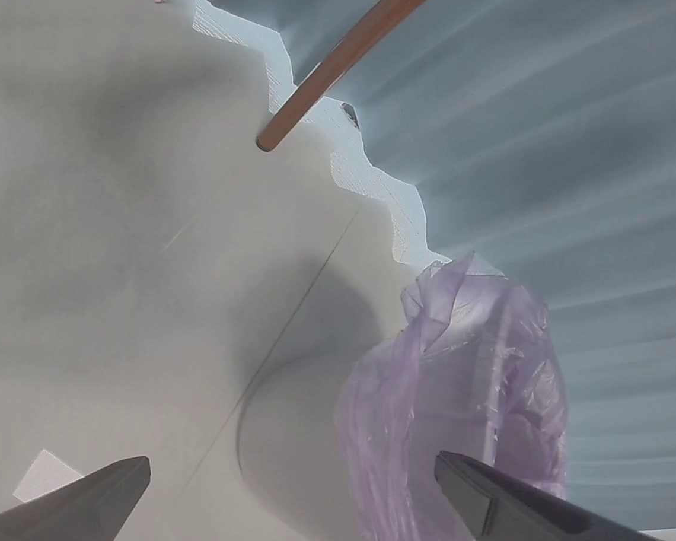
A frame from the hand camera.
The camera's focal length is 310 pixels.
What is the distance between the spot at (168, 290) and the spot at (176, 312), measured point to point?
(A) 0.02 m
(B) 0.04 m
-> A
dist the spot at (397, 152) to the spot at (175, 131)?
(A) 0.33 m
(B) 0.62 m
-> A
What distance separates the spot at (397, 152) from the camera?
(A) 1.08 m
(B) 0.10 m
(C) 0.23 m
(D) 0.49 m
-> D
